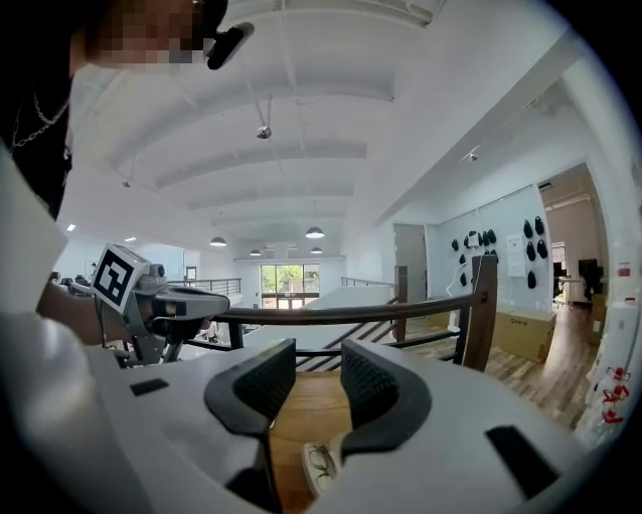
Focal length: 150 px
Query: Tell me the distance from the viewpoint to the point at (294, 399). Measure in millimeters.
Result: Close to 414 mm.
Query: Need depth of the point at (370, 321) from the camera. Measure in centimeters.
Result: Its depth is about 69.3 cm.
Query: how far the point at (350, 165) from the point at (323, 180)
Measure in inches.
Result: It's about 32.4 in.
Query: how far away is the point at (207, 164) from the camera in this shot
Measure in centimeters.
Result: About 265.5 cm from the camera.
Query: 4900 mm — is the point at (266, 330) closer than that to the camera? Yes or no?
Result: yes
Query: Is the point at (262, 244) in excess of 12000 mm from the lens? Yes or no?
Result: no
